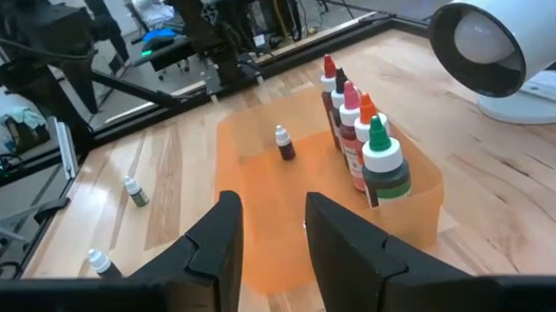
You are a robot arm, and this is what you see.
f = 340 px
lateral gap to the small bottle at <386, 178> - Right: 3.7 inches
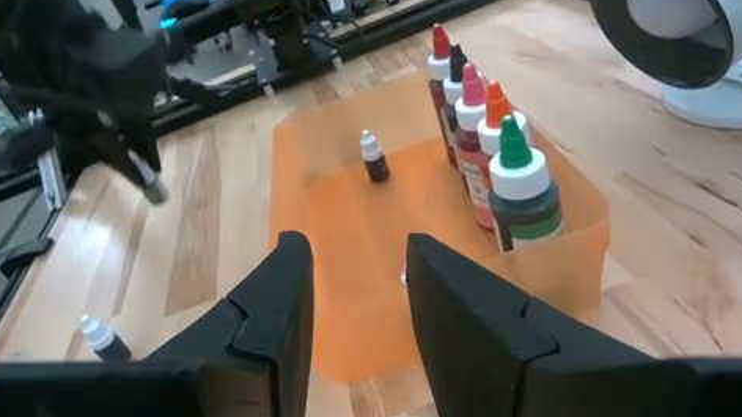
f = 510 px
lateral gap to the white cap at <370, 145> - Right: 1.5 inches
